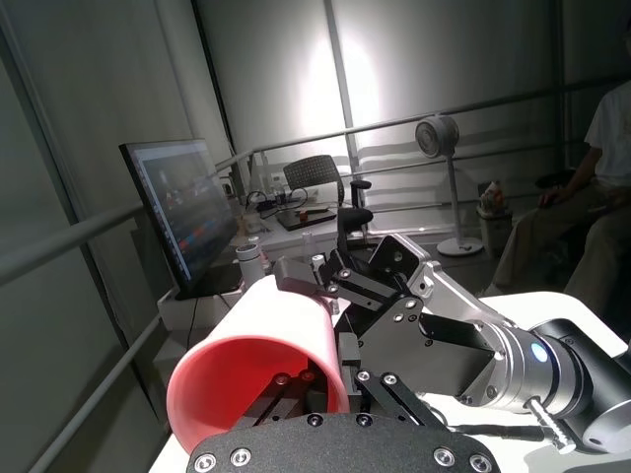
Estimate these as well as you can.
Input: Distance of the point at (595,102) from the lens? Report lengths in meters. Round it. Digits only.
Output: 2.56
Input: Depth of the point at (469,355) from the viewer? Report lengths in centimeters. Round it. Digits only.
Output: 23
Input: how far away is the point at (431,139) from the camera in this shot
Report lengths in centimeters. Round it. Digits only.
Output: 255
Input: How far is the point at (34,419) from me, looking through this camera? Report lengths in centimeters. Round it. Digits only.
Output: 88
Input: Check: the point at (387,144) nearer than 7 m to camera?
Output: yes
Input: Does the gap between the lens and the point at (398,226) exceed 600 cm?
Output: no
